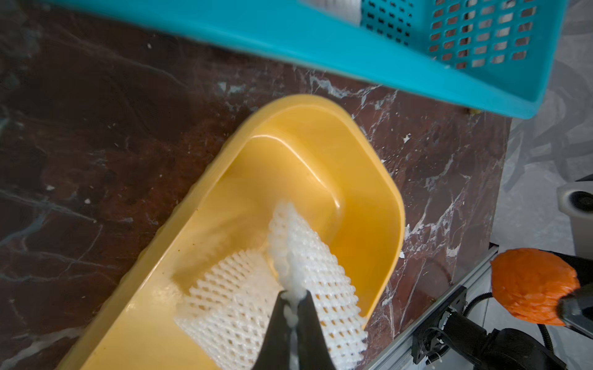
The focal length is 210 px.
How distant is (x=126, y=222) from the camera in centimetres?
12.6

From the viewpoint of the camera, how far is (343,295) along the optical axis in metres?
0.117

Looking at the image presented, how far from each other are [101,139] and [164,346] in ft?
0.445

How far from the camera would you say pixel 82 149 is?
0.364ft

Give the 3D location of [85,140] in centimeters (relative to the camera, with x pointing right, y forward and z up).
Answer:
(-11.2, 11.1, 2.2)

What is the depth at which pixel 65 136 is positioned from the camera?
0.350 feet

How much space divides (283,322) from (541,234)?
753 mm

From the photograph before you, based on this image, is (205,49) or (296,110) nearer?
(296,110)

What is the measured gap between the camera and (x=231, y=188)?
0.151 meters

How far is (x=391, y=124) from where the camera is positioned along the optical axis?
24.4cm

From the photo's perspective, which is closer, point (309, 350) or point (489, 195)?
point (309, 350)

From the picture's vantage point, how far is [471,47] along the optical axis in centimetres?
20.6

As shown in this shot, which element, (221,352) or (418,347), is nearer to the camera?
(221,352)

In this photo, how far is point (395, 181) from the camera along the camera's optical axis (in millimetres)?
268

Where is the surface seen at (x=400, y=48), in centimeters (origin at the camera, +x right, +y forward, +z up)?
(3.7, 7.3, 4.4)

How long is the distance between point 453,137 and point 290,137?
0.309m

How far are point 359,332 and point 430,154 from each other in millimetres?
273
